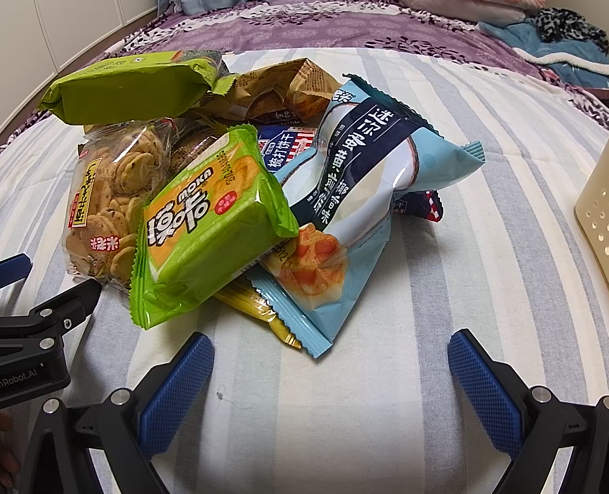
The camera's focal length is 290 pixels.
- What's the length of the vector from the long green pack located at 128,87 to the purple bedspread located at 308,30, in cm? Digits only.
= 70.2
- Looking at this photo, what's the depth of the long green pack located at 128,87, in cm? Digits only.
= 13.3
- Nearer to camera: the tan bag located at 280,87, or the green Moka pack located at 209,228?
= green Moka pack
- What's the distance to the light blue pack located at 356,195 from the camera position, in cm? Digits only.
= 9.1
- What depth would a depth sensor at the camera report for point 117,68, in cm? Digits only.
= 12.4
- Tell me the distance between the camera and the purple bedspread located at 308,30. (in cm) Digits only.
= 62.7
